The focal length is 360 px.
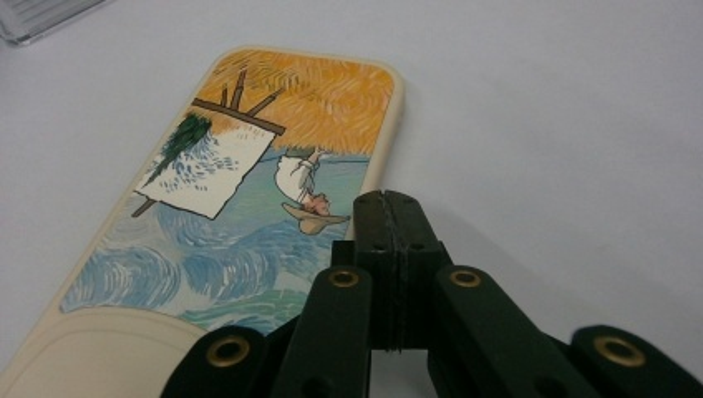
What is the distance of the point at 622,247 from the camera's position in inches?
4.25

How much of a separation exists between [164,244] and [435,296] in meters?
0.071

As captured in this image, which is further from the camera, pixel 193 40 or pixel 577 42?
pixel 193 40

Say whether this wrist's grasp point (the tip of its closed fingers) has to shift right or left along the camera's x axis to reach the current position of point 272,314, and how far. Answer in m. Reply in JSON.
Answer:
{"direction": "left", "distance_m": 0.027}

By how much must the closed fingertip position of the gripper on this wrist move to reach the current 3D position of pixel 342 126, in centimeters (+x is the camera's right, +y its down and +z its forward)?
(-1.2, -3.0, 0.3)

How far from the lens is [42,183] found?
13.8 cm

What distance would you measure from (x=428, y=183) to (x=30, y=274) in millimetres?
138

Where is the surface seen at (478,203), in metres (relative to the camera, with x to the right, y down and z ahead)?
(0.042, 0.002, 0.119)

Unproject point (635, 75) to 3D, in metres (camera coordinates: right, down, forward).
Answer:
(0.111, -0.048, 0.140)

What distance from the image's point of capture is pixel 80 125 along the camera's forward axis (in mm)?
151

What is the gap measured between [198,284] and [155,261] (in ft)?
0.048

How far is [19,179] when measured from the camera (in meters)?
0.140

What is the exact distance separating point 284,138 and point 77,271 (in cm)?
6.7

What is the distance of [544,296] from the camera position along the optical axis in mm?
103

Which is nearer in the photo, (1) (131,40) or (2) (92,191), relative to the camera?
(2) (92,191)

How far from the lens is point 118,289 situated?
0.299ft

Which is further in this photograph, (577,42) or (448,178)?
(577,42)

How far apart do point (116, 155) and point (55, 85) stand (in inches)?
2.39

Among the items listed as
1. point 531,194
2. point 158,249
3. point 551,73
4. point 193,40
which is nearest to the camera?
point 158,249

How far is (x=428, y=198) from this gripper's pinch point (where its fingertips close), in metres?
0.021

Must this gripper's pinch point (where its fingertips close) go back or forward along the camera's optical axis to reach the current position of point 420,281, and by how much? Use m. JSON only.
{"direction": "back", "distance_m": 0.039}

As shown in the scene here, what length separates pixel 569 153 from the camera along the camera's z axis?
12.5 cm

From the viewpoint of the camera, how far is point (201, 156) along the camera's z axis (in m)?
0.114

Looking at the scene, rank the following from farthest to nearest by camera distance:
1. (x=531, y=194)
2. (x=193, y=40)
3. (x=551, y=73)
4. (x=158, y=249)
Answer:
1. (x=193, y=40)
2. (x=551, y=73)
3. (x=531, y=194)
4. (x=158, y=249)

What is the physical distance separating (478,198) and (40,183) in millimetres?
163

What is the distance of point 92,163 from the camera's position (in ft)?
0.460

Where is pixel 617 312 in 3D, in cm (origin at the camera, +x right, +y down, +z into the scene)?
(7.4, 3.2, 10.0)
